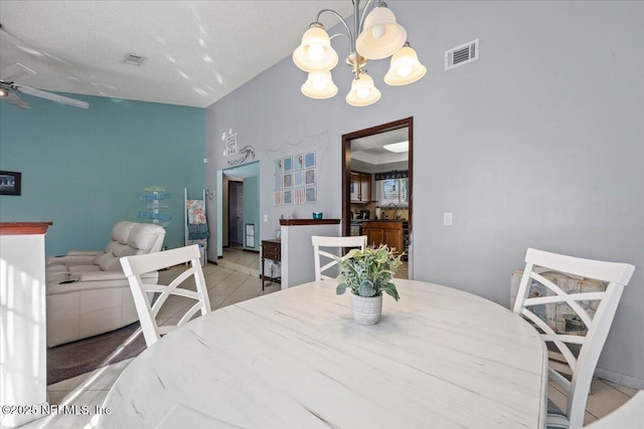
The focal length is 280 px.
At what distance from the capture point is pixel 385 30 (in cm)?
122

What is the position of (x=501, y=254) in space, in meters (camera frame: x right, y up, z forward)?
(1.49, -0.33, 2.35)

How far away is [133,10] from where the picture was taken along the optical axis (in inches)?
128

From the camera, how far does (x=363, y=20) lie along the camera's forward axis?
51.1 inches

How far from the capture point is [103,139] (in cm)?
554

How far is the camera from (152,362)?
30.7 inches

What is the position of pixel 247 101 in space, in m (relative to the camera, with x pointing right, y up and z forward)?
(-1.38, 2.08, 5.23)

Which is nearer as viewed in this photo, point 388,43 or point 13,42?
point 388,43

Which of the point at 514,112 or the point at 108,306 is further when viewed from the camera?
the point at 108,306

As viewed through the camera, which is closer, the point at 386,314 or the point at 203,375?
the point at 203,375

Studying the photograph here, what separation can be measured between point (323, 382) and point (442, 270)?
7.60 ft

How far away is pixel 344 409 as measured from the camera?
23.7 inches

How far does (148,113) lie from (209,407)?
6.82 meters

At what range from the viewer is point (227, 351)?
2.76 ft

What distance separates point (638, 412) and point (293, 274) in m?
3.03

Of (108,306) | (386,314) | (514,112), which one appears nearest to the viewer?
(386,314)

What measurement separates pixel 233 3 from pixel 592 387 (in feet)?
15.2

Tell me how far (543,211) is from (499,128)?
754 millimetres

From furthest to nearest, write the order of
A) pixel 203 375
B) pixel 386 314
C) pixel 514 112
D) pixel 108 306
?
pixel 108 306 > pixel 514 112 > pixel 386 314 > pixel 203 375

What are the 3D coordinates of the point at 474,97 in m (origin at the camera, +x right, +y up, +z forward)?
(1.34, 1.02, 2.48)

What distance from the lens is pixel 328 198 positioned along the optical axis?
3.80 m

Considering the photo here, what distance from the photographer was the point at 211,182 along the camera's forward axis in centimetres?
639

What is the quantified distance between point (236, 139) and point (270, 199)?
162 centimetres
